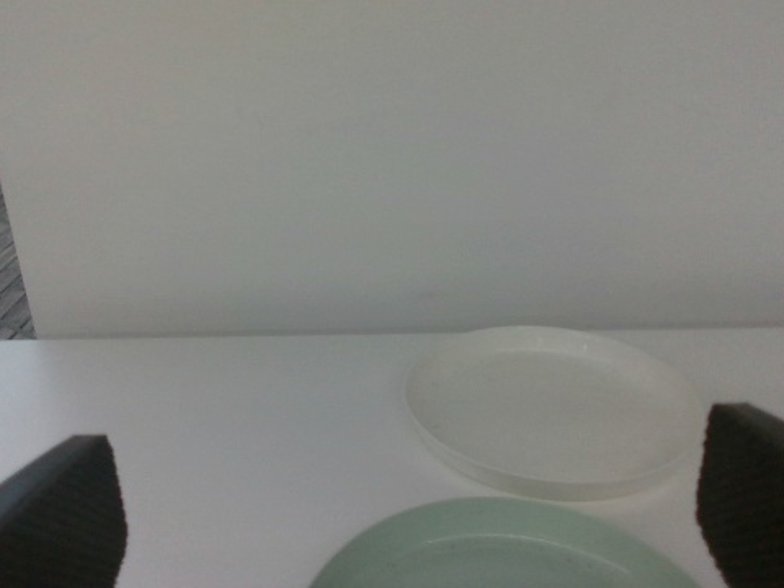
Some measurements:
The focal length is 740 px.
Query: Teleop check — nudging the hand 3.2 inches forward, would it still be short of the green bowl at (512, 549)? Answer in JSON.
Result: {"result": true}
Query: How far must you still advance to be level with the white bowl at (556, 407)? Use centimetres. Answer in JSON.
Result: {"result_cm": 32.9}
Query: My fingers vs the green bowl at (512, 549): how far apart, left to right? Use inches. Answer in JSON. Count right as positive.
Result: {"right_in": 2.4}
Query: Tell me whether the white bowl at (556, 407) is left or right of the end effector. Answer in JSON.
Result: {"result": "right"}
